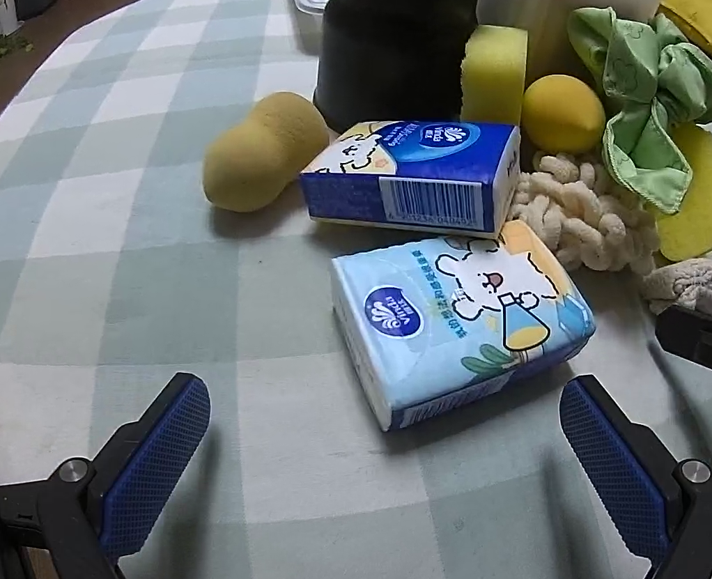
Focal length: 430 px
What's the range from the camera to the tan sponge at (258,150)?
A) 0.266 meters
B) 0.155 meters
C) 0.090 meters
B) 0.155 meters
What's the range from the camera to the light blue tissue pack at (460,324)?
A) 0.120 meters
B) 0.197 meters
A) 0.120 meters
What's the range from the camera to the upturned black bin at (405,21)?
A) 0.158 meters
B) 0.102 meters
A) 0.158 meters
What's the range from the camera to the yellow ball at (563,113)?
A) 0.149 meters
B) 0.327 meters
A) 0.149 meters
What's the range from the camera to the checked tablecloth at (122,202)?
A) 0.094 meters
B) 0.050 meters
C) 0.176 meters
C) 0.176 meters
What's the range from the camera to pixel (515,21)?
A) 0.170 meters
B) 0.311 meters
A) 0.170 meters
